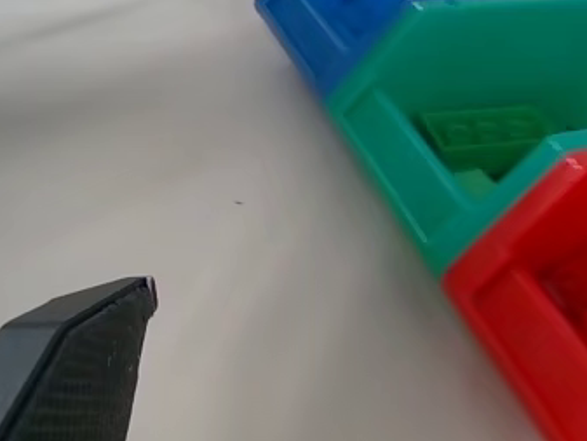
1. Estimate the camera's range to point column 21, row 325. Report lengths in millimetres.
79 millimetres
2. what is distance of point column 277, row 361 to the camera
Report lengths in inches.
10.2 inches
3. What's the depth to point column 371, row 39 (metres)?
0.324 metres
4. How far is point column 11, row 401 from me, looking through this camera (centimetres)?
6.6 centimetres
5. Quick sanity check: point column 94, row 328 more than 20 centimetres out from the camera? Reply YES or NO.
NO
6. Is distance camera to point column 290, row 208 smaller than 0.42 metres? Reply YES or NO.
YES
